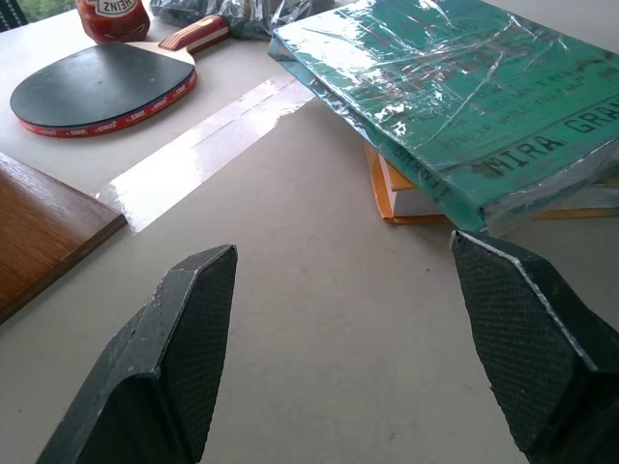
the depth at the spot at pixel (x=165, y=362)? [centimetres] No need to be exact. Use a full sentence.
From the viewpoint of this photo, the spot at pixel (x=165, y=362) is 6 cm away.
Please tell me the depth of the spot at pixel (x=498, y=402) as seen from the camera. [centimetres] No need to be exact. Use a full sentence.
The spot at pixel (x=498, y=402) lies at roughly 8 cm from the camera.
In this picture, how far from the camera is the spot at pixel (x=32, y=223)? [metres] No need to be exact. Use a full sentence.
The distance from the camera to the spot at pixel (x=32, y=223) is 0.20 m.
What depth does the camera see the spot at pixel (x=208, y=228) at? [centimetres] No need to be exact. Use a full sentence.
The spot at pixel (x=208, y=228) lies at roughly 21 cm from the camera.
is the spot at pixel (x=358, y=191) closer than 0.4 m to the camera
yes
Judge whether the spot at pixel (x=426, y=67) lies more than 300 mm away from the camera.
no
